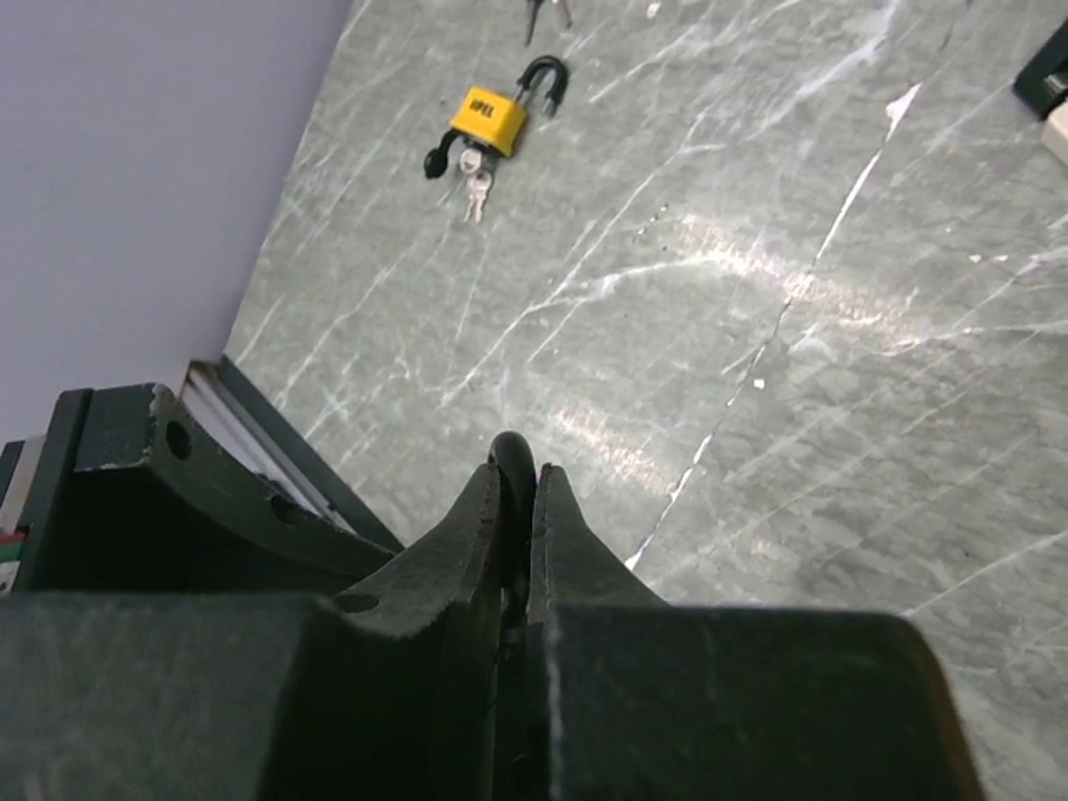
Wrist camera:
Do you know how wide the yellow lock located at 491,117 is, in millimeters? ~47 millimeters
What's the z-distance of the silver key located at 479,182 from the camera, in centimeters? ~50.5 centimeters
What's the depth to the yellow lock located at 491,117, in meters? ~0.469 meters
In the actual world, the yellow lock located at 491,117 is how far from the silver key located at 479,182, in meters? ~0.051 meters
